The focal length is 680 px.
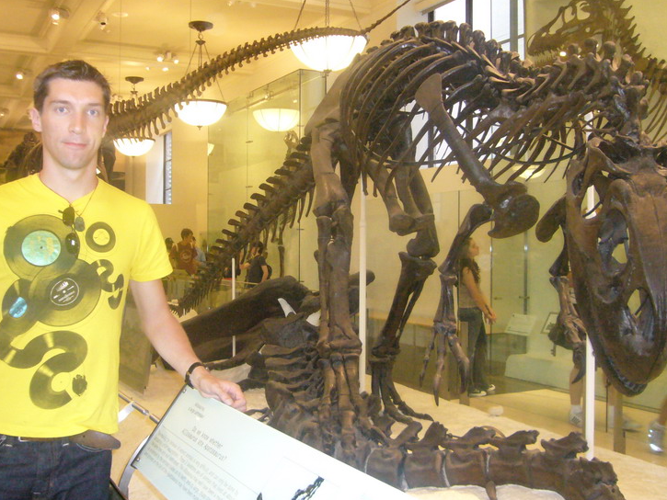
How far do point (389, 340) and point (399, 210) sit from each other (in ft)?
2.80

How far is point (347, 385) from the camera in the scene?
116 inches

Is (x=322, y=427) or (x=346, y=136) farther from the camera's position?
(x=346, y=136)

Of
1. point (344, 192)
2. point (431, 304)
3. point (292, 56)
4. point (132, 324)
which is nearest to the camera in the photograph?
point (344, 192)

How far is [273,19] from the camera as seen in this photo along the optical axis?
9660mm

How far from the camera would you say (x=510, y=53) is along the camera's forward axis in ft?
9.45

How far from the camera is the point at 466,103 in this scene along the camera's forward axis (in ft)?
10.1

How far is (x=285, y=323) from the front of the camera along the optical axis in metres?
4.27

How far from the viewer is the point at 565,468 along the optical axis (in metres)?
2.57

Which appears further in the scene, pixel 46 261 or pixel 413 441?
pixel 413 441

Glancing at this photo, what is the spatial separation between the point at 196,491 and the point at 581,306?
4.00 feet

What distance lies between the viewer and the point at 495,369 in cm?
505

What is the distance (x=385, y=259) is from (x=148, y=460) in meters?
3.46

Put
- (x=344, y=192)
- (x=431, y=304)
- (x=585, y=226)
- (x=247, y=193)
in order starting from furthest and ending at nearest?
(x=247, y=193)
(x=431, y=304)
(x=344, y=192)
(x=585, y=226)

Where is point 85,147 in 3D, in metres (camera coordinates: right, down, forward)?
(-0.59, -0.24, 1.61)

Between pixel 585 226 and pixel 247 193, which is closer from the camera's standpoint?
pixel 585 226

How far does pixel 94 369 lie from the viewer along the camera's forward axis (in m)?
1.63

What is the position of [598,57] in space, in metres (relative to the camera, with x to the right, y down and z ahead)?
(0.95, -0.69, 2.49)

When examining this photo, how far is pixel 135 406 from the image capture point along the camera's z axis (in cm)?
214

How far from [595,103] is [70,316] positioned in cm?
182

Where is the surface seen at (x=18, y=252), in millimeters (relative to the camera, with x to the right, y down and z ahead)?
(-724, 5, 1553)

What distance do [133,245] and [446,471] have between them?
1.62 m

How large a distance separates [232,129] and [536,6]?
13.7ft
